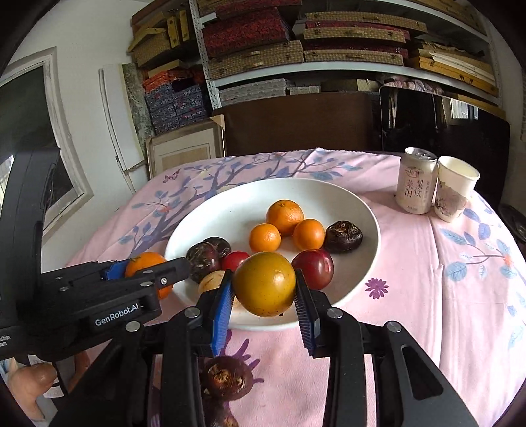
The dark chestnut at (344, 236) sits toward which compass direction, west or east, if this photo was taken with the camera level and looking south?
A) west
B) east
-> A) west
If a person looks straight into the lens, is the yellow-brown round fruit at (263, 282) on their right side relative to the dark chestnut at (344, 236)?
A) yes
B) no
-> A) yes
If columns are counted from the image's left edge, is the yellow-brown round fruit at (263, 282)'s column number minus the drink can at (419, 168)'s negative or positive?
A) negative
B) positive
-> A) negative
